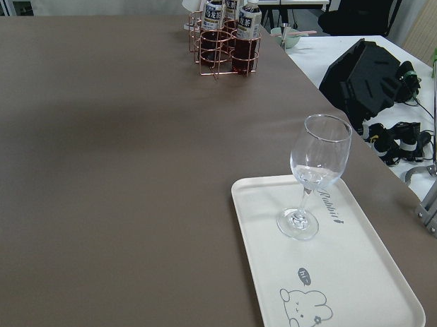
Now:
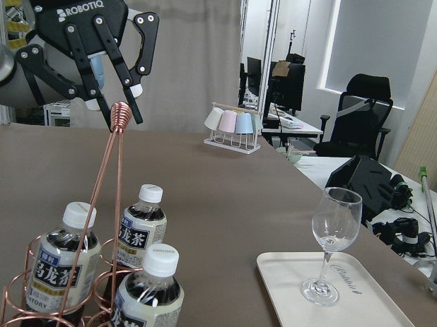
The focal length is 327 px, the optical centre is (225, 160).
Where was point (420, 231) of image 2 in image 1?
[421, 130]
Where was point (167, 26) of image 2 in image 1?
out of view
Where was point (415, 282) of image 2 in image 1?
[404, 205]
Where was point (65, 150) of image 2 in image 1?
[18, 50]
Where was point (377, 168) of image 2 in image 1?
[383, 57]
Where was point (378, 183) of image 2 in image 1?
[382, 76]
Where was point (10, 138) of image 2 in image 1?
out of view
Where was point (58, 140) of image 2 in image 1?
[10, 35]
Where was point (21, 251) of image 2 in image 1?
out of view
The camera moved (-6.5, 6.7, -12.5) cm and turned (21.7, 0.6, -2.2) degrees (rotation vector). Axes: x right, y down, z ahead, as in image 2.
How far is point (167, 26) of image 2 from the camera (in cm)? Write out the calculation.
In image 1: out of view, so can't triangulate
Estimated depth ≈ 202.6 cm
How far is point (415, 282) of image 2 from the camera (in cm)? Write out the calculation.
In image 1: (404, 205)
Lens distortion: small
With the camera's turn undone = (404, 205) rotated by (-21.7, -0.6, 2.2) degrees = (420, 353)
Disparity in y = 353 − 282 = 71 px
Pixels from centre = 353 − 160 = 193 px
Depth = (focal length × move down − pixels from centre × move ahead) / disparity = (327 × 6.7 − 193 × (-12.5)) / 71 = (2190.9 − (-2412.5)) / 71 = 4603.4 / 71 = 64.8 cm
